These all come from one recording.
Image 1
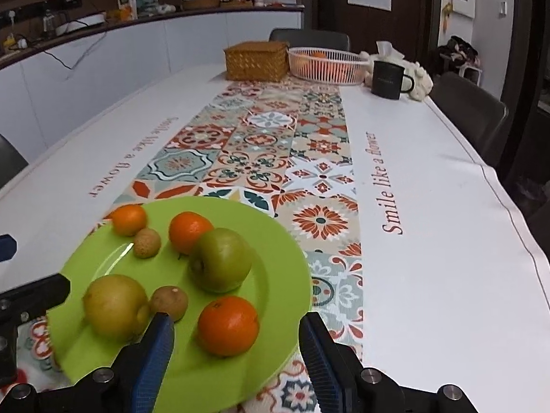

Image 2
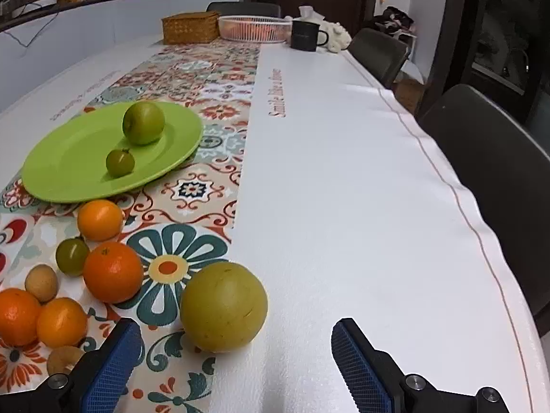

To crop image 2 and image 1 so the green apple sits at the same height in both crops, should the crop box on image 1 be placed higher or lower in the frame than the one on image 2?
lower
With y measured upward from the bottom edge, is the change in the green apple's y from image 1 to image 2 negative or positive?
positive
